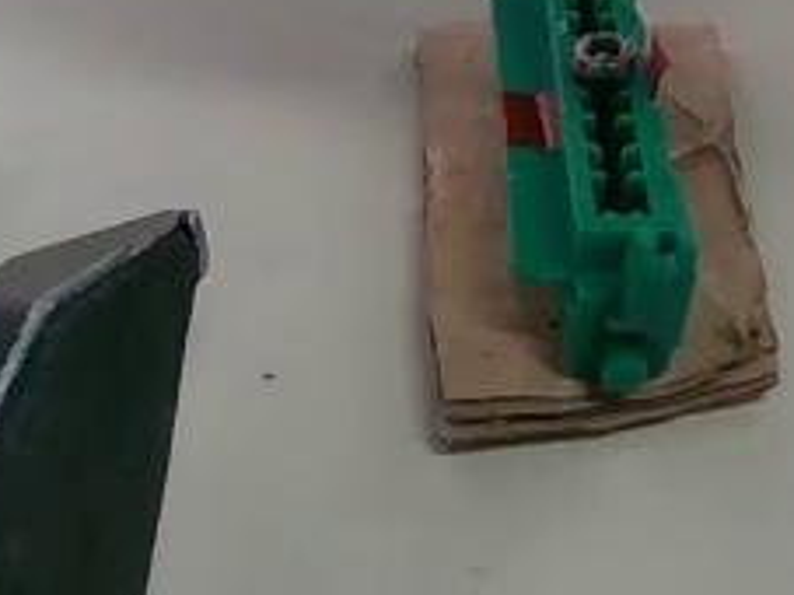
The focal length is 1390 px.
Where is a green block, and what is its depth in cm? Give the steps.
Location: (599, 208)
Opposite edges: (509, 167), (667, 136)
Size in pixels = √((667 − 509)² + (167 − 136)²) = 161 px
Physical size ≈ 1.3 cm
Depth = focal length × physical size ÷ size in pixels = 1390 × 1.3 ÷ 161 = 11.2 cm
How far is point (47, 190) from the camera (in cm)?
12.5
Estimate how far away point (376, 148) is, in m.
0.130
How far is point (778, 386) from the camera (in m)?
0.110
